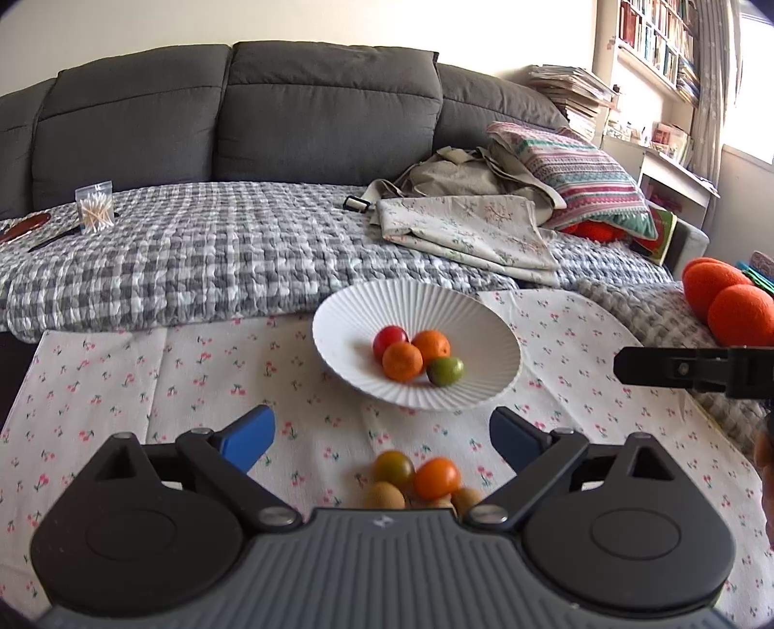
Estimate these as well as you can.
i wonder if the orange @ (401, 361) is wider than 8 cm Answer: no
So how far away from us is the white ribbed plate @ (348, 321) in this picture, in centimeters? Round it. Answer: Roughly 39 cm from the viewpoint.
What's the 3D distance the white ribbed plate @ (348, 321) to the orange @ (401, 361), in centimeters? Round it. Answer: Approximately 9 cm.
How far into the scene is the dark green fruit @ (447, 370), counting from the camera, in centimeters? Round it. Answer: Roughly 33 cm from the viewpoint.
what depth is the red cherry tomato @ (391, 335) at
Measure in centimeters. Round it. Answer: It's 36 cm away.
